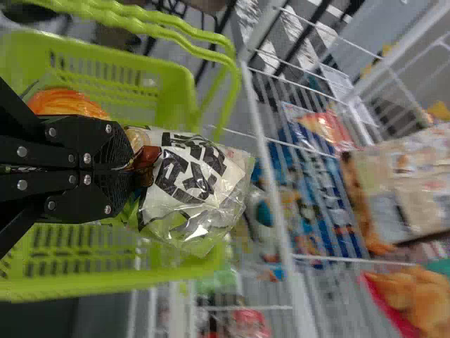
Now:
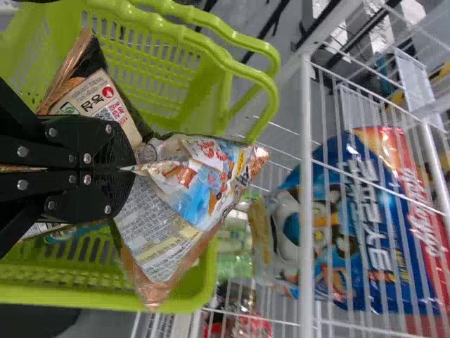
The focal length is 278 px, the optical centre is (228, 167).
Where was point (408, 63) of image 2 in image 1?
[333, 74]
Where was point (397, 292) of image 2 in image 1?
[359, 240]
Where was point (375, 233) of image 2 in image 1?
[331, 196]
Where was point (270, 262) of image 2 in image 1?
[249, 250]
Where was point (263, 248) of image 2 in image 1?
[241, 241]
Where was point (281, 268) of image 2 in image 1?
[260, 252]
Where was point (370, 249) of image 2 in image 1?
[330, 210]
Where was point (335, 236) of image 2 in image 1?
[300, 208]
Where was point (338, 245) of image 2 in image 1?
[304, 215]
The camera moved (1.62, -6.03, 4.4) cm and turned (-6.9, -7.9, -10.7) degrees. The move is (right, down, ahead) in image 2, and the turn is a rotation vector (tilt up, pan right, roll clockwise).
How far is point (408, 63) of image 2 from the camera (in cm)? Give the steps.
Same point in image 1: (333, 74)
Lens distortion: small
Without the rotation = (333, 74) rotated by (6.9, 7.9, 10.7) degrees = (407, 55)
Shift in y = 55 − 63 = -8 px, too small to triangulate
Estimated depth ≈ 171.2 cm
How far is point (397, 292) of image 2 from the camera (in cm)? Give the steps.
Same point in image 1: (359, 240)
Lens distortion: small
Without the rotation = (359, 240) rotated by (6.9, 7.9, 10.7) degrees = (390, 237)
Shift in y = 237 − 292 = -55 px
Pixels from centre = 237 − 167 = 70 px
Depth = (focal length × move down − pixels from centre × move ahead) ÷ shift = (278 × (-6.03) − 70 × 4.4) ÷ (-55) = (-1676.34 − 308) ÷ (-55) = -1984.34 ÷ (-55) = 36.1 cm
